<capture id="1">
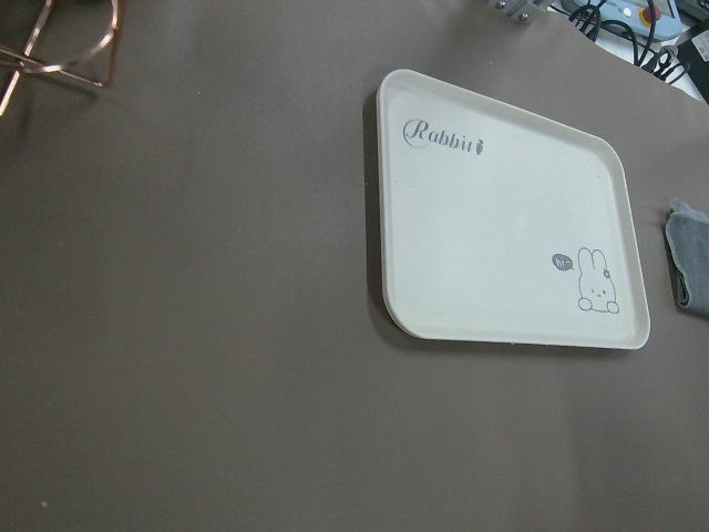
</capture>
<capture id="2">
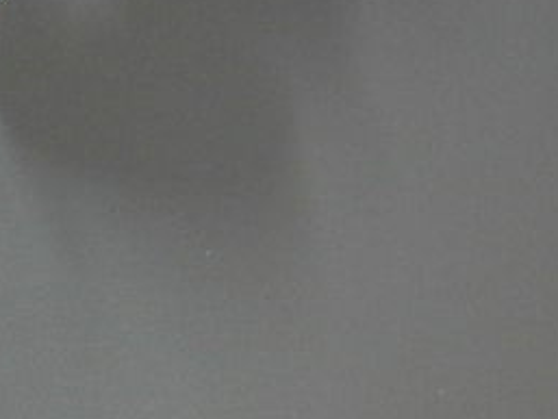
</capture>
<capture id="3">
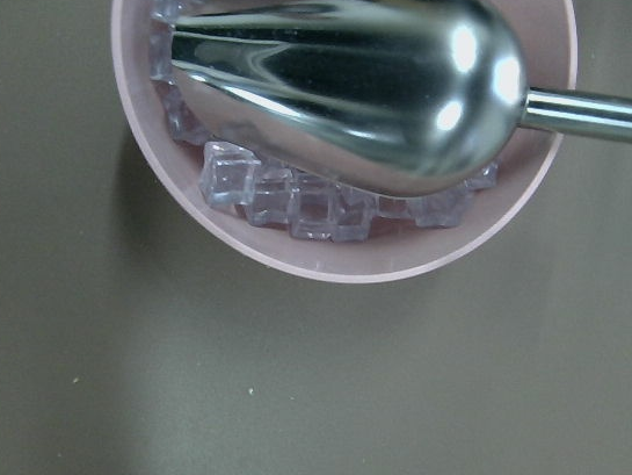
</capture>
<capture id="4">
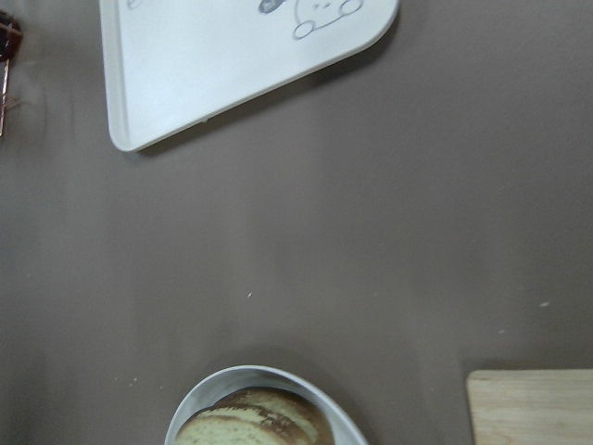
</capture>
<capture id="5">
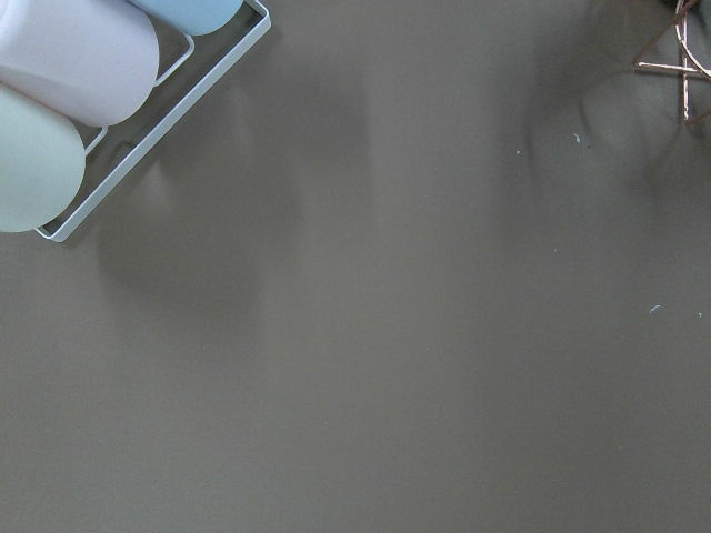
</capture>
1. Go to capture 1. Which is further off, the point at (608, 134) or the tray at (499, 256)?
point at (608, 134)
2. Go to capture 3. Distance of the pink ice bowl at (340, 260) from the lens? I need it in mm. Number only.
254
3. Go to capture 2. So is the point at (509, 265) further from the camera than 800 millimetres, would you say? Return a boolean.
false
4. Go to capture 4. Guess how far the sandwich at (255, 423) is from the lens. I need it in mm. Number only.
287
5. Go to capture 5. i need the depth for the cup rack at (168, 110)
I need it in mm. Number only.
381
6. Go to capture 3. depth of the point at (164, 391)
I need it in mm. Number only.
313
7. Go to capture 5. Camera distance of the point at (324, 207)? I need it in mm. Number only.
376
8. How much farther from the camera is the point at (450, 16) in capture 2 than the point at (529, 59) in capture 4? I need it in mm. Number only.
118
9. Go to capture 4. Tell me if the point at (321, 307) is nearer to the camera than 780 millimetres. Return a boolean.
true
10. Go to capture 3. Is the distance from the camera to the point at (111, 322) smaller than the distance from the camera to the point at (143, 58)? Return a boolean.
false
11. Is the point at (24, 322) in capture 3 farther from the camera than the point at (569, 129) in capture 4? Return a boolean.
true
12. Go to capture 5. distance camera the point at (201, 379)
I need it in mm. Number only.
359
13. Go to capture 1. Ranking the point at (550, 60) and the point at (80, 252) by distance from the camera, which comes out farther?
point at (550, 60)
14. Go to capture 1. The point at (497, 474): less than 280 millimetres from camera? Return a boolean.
false
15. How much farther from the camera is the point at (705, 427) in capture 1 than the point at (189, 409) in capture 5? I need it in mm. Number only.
172
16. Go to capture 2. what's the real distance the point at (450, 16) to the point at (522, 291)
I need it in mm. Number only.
107
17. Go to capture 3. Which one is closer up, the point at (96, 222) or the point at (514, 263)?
point at (96, 222)
